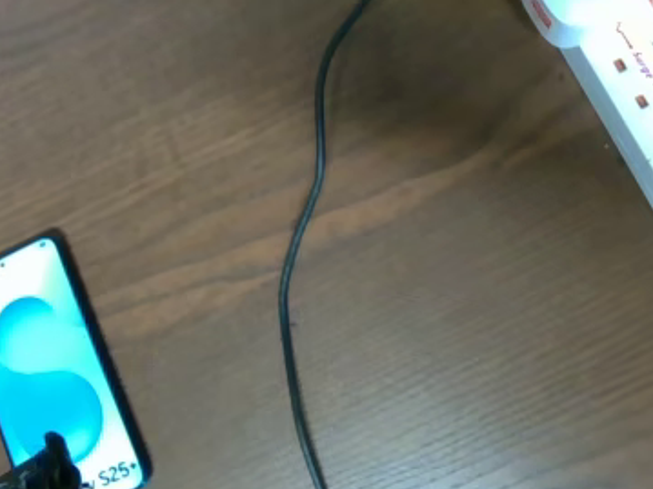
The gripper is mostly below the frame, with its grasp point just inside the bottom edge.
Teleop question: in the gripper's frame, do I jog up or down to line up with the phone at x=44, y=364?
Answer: You'd move down.
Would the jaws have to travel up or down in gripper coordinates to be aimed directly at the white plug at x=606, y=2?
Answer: Go up.
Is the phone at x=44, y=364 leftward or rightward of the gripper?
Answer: Looks like left.
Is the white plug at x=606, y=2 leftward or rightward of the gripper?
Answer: Looks like right.
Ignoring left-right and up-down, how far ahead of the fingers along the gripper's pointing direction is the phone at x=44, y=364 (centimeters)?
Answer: Something like 21.4 centimeters.
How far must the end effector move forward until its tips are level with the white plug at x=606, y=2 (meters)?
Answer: Roughly 0.236 meters.
